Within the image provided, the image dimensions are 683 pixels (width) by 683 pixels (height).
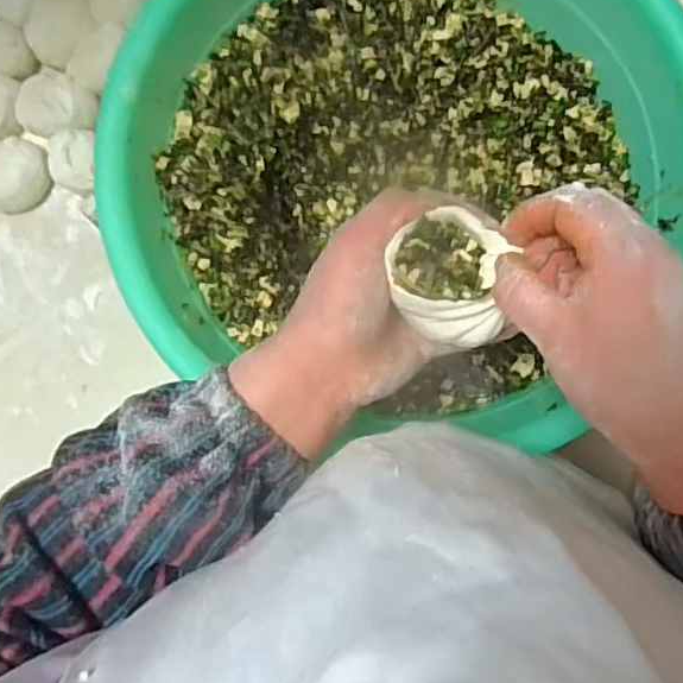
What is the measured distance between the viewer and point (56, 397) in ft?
1.838

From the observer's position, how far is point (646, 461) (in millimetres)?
268

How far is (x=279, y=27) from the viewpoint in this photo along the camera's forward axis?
47.0 cm

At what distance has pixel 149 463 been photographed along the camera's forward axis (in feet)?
0.988

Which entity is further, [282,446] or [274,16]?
[274,16]

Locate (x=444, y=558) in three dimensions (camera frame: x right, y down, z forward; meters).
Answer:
(0.030, 0.062, 0.198)

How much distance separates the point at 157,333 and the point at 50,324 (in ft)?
0.654

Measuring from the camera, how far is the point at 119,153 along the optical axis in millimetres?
416

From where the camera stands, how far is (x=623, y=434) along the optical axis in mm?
270

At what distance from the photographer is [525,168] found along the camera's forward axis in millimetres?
506

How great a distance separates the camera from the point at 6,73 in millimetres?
550

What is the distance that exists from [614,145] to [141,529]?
0.393m

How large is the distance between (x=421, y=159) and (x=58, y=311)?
1.012 feet

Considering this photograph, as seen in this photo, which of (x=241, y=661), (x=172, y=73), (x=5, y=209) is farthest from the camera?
(x=5, y=209)

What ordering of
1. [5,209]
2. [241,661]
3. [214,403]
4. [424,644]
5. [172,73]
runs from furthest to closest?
[5,209], [172,73], [214,403], [241,661], [424,644]

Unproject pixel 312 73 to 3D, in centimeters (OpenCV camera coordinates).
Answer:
(-2.0, -19.2, 48.9)

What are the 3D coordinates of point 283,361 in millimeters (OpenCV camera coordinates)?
(-26, 9, 318)

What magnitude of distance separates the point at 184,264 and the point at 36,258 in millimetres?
177

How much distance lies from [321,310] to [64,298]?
0.326 meters

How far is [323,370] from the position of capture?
0.318 metres

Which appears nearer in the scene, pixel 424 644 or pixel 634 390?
pixel 424 644

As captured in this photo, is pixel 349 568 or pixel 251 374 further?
pixel 251 374

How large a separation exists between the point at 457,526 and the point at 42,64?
52.1 cm
